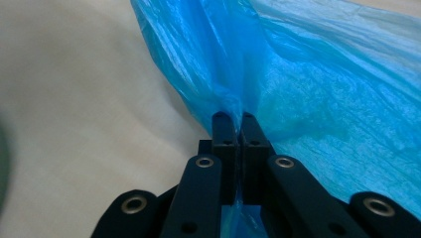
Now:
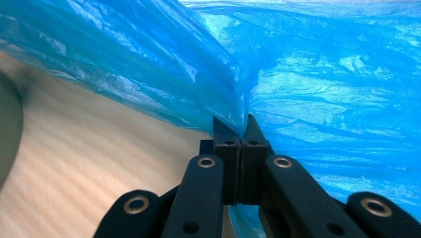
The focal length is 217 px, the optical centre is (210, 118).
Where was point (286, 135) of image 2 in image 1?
hidden
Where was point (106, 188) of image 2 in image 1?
out of view
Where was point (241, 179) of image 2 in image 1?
moved
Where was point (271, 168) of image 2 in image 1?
on the gripper
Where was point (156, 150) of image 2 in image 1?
hidden
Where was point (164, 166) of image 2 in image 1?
hidden
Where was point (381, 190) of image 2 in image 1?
out of view
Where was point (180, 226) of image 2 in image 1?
on the gripper
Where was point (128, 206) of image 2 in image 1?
on the gripper
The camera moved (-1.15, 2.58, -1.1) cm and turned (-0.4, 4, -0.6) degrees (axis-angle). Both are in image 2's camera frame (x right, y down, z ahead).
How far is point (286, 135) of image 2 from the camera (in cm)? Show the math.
In image 1: hidden, so can't triangulate
Estimated depth ≈ 9.8 cm
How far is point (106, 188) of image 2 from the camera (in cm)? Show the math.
In image 1: out of view, so can't triangulate
Estimated depth ≈ 10.6 cm
